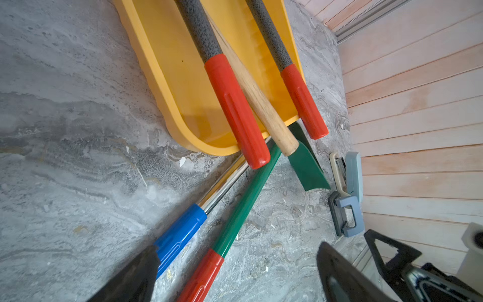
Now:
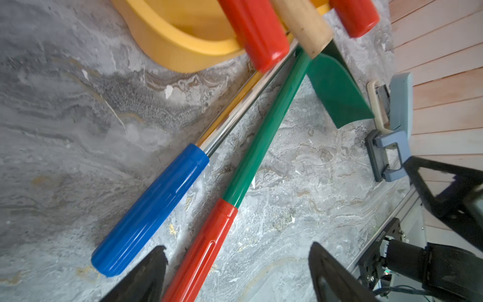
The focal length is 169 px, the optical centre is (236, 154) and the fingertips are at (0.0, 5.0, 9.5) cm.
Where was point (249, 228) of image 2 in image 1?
[230, 275]
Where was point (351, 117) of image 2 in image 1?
[315, 185]
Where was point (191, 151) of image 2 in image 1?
[194, 210]
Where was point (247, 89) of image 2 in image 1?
[239, 163]
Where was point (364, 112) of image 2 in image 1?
[324, 183]
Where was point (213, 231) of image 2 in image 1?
[203, 277]
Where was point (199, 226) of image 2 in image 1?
[191, 271]
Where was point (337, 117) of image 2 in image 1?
[305, 184]
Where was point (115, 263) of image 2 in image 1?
out of view
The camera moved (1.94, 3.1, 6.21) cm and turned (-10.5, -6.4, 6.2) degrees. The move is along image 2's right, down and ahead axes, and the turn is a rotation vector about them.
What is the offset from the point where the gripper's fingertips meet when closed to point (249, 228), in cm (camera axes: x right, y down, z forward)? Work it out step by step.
In image 1: (230, 275)
Lens distortion: small, but non-square pixels can throw off triangulation
Depth ≈ 20.8 cm
Right of the camera ≈ 1.5 cm
Down from the camera ≈ 8.5 cm
Offset = (right, down, depth) - fingertips = (1.5, 8.5, 20.8) - (0.0, 5.0, 9.5) = (1.5, 3.5, 11.3) cm
Would closing now pinch that exact spot? no
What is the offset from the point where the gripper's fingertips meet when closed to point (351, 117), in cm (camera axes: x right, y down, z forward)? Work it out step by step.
In image 1: (315, 185)
Lens distortion: small, but non-square pixels can throw off triangulation
Depth ≈ 25.9 cm
Right of the camera ≈ 17.6 cm
Down from the camera ≈ -5.4 cm
Offset = (right, down, depth) - fingertips = (17.6, -5.4, 25.9) - (0.0, 5.0, 9.5) = (17.6, -10.4, 16.4) cm
Would closing now pinch that exact spot? no
